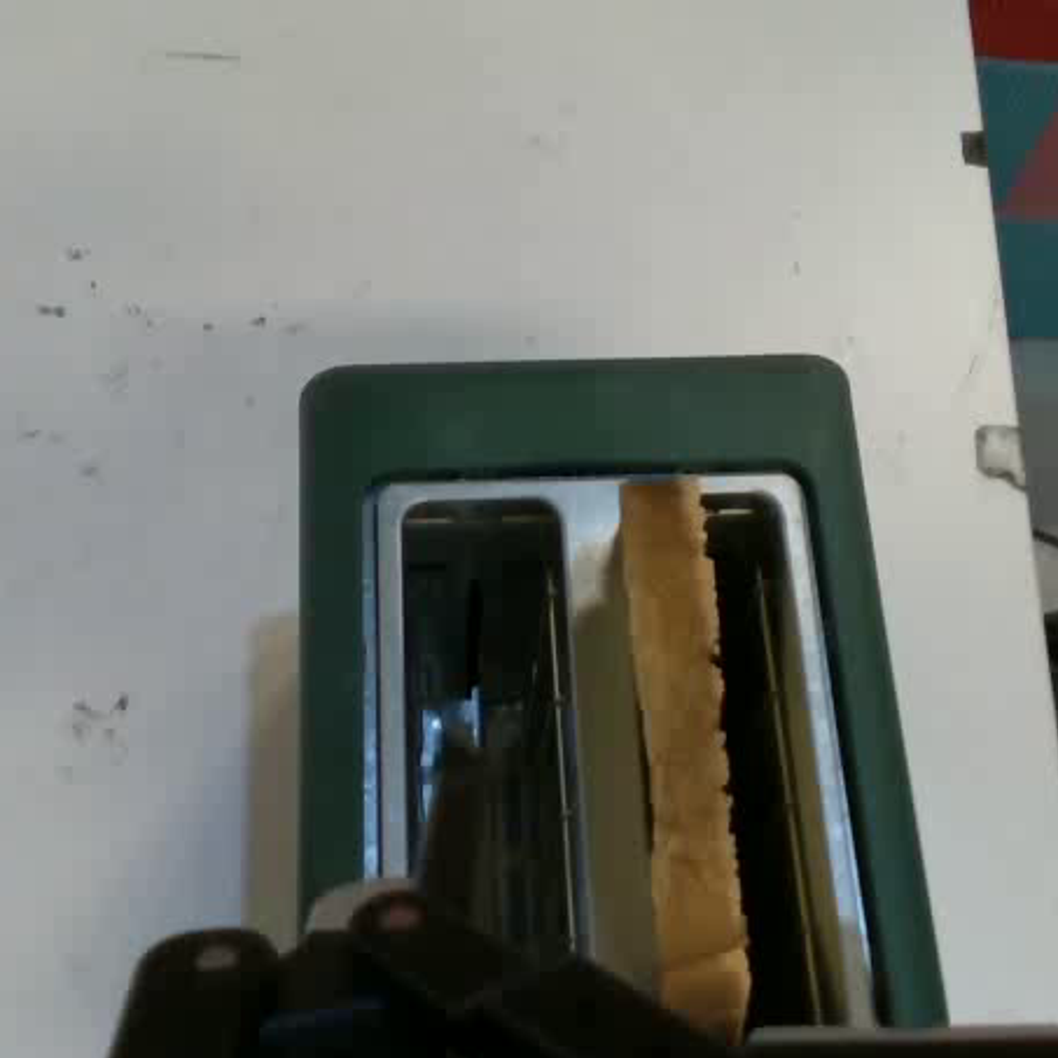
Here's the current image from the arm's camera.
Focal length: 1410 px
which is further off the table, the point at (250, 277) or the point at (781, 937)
point at (781, 937)
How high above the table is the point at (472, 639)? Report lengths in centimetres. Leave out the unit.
9.0
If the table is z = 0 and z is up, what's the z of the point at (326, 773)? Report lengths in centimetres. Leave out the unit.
15.3
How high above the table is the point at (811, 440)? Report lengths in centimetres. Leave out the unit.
16.0
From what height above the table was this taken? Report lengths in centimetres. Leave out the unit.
43.3
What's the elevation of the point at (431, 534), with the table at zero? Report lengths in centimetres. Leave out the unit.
14.2
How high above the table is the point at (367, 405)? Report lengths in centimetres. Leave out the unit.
15.7
